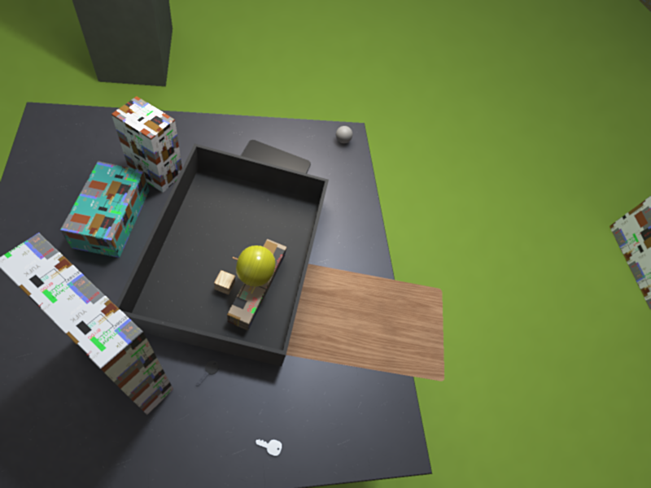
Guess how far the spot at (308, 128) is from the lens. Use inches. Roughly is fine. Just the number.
45
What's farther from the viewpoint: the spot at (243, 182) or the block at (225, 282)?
spot at (243, 182)
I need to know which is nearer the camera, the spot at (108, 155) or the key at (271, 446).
key at (271, 446)
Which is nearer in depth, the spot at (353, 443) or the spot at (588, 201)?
spot at (353, 443)
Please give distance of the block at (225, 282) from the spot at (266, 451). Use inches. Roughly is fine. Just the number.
12
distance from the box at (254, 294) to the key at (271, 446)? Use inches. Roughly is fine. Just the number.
11
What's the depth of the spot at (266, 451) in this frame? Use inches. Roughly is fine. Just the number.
29
